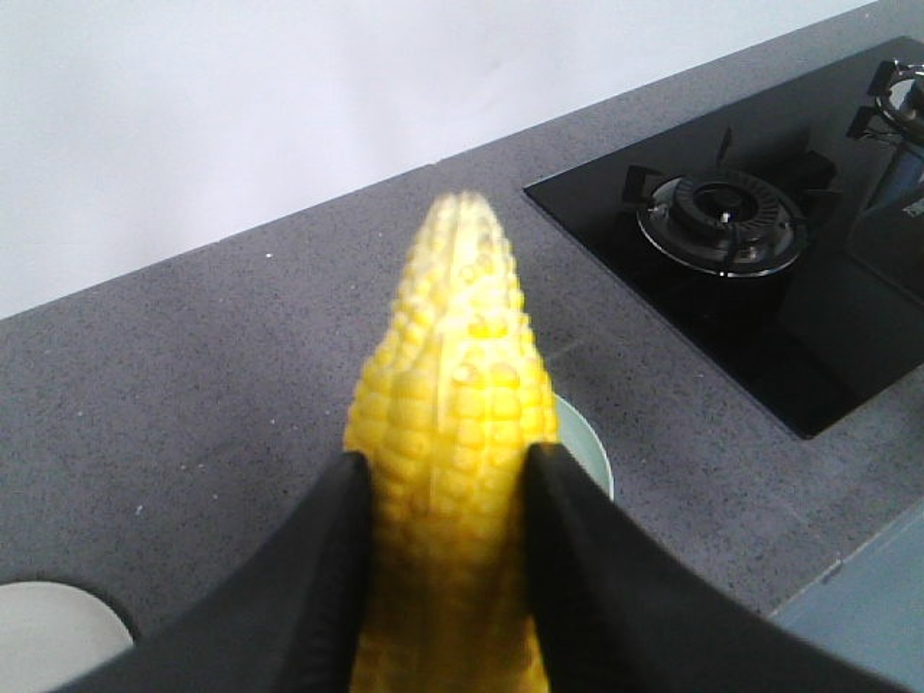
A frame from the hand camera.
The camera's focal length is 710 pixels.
Q1. For the burner at <724, 223> to reach the location of the corn cob at <454, 400>, what distances along the camera's left/right, up/down and forward/back are needed?
A1. 29 centimeters to the left, 11 centimeters down, 62 centimeters back

Q2. Based on the image, is the burner more than 10 centimeters across? True or false?
A2. true

